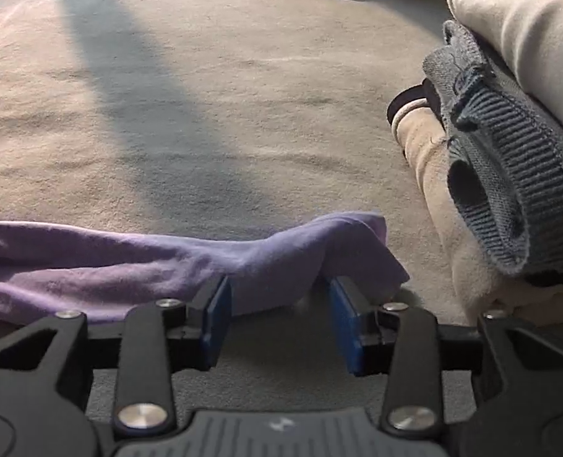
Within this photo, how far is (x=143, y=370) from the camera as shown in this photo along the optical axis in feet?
0.229

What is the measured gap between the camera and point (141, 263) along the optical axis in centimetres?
18.2

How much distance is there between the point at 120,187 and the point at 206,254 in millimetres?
99

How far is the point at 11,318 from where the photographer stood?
7.22 inches

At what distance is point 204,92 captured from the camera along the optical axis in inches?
12.61

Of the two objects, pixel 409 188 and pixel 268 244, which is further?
pixel 409 188

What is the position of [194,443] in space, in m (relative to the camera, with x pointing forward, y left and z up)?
(0.055, 0.011, -0.028)

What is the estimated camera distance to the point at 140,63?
34.5cm

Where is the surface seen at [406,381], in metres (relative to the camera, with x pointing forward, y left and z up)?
(0.068, -0.019, -0.024)

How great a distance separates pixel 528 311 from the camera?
0.630 ft

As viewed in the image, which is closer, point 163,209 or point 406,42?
point 163,209

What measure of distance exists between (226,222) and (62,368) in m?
0.176

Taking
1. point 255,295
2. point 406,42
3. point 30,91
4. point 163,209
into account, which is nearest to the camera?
point 255,295

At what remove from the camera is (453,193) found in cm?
19.1

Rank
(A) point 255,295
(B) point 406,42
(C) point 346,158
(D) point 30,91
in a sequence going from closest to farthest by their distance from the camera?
(A) point 255,295, (C) point 346,158, (D) point 30,91, (B) point 406,42

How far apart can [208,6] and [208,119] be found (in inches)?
7.83

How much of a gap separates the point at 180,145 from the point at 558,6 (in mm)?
223

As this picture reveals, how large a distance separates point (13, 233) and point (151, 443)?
182 millimetres

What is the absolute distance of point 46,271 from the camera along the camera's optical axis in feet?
0.611

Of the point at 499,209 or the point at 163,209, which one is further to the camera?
the point at 163,209

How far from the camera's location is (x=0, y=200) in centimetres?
23.8

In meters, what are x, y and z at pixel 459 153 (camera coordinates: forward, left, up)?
(0.198, -0.082, 0.033)

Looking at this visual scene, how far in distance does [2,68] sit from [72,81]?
0.087 m
